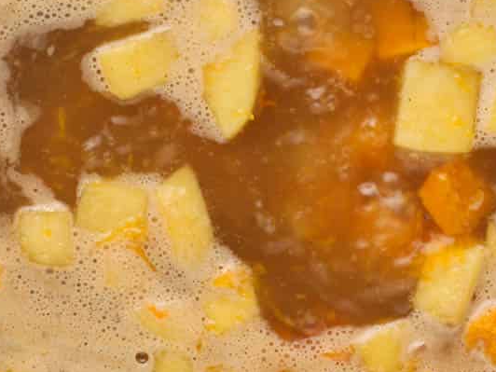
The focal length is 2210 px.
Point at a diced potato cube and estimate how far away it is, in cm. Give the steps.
Pixel: (233, 85)
Edges: (222, 137), (250, 30)
Size in the image = √((250 - 222)² + (137 - 30)²) = 111 px
Actual size ≈ 3.2 cm
Depth = focal length × actual size / size in the image = 2210 × 3.2 / 111 = 63.7 cm
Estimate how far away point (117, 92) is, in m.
0.643
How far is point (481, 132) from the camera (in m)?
0.639
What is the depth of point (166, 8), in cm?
64.1
